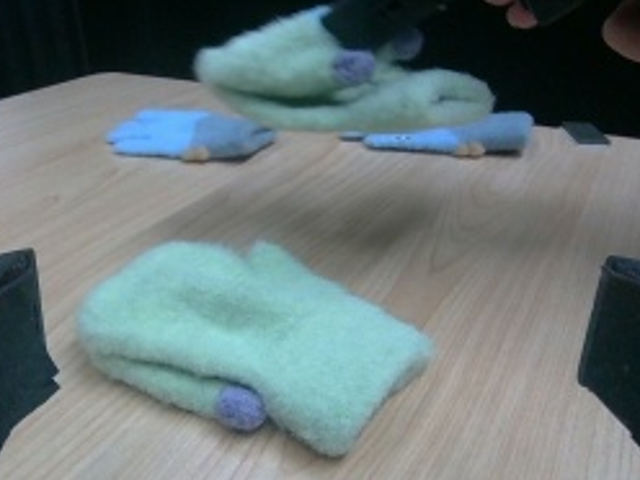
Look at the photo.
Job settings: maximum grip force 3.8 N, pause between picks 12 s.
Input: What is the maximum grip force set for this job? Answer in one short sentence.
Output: The maximum grip force is 3.8 N.
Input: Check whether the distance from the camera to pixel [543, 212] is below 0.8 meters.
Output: yes
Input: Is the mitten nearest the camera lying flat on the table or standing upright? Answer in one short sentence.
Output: It is lying flat on the table.
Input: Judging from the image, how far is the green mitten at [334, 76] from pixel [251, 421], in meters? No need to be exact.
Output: Roughly 0.13 meters.
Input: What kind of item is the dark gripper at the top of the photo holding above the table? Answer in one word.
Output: Mitten
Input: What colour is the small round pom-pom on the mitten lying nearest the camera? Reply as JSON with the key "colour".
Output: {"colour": "purple"}
